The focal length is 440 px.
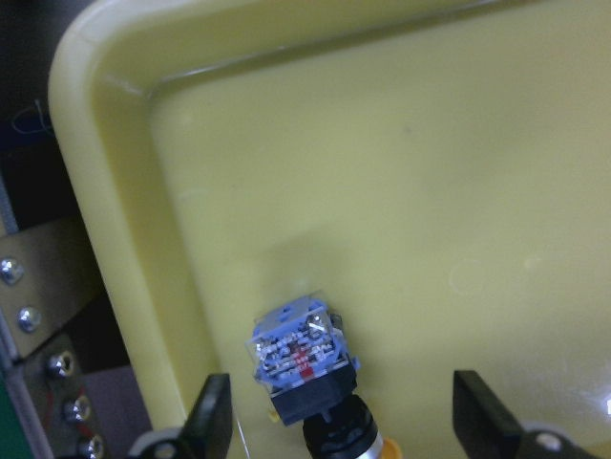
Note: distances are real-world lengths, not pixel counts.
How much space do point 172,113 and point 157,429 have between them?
12.3 cm

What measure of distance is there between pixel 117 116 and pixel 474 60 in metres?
0.139

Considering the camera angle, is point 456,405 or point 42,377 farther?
point 456,405

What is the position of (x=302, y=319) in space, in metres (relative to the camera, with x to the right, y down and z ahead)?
(-0.002, 0.034, 0.166)

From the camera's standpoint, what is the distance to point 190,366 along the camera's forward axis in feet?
0.577

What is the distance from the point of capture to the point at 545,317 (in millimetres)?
198

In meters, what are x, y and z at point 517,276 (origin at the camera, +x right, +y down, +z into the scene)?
(0.092, 0.021, 0.194)

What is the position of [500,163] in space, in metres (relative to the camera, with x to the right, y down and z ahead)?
(0.081, -0.028, 0.185)

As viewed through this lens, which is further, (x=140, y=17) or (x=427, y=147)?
(x=427, y=147)

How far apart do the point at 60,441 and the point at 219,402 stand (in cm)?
4.6

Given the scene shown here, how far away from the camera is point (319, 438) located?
0.572 ft

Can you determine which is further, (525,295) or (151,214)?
(525,295)

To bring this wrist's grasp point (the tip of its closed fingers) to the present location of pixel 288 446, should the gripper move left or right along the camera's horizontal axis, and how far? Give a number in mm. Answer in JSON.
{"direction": "left", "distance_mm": 20}

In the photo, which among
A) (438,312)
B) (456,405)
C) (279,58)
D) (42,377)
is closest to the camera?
(42,377)

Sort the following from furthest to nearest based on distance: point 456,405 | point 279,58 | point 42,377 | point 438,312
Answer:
point 438,312, point 279,58, point 456,405, point 42,377

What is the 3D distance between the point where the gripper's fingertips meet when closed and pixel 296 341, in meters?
0.023

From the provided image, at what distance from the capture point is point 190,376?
175 millimetres

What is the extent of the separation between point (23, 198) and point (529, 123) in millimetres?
194

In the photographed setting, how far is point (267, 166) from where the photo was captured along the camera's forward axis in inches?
7.15

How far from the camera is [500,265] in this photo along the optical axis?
7.59 inches

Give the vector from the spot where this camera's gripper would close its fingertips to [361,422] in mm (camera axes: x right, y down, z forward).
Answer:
(9, 18, 15)

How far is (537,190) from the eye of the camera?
0.617 feet

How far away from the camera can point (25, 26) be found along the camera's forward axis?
171 mm

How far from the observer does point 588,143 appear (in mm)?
186

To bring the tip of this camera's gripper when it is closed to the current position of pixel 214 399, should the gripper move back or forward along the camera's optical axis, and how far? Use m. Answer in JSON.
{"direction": "back", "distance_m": 0.024}

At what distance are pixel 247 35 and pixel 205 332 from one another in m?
0.119

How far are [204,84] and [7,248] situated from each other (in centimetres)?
9.1
